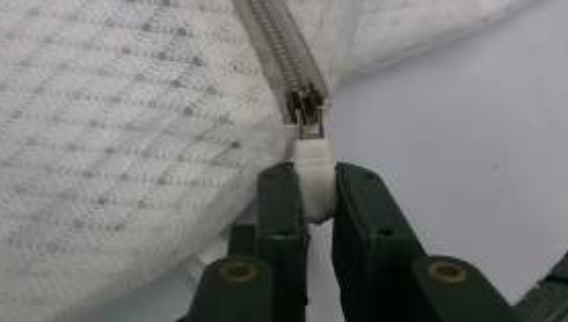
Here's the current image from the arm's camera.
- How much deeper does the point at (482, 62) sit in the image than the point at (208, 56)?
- Depth difference is 38mm.
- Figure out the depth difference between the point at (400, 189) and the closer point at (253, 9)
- 28mm, approximately.
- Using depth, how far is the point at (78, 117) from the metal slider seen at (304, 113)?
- approx 54mm
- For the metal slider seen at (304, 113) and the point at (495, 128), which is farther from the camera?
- The point at (495, 128) is deeper.
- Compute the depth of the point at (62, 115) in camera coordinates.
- The point at (62, 115) sits about 105mm away.
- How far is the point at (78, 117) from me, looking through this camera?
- It's roughly 106mm from the lens.
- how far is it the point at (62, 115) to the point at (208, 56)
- They're about 38mm apart.
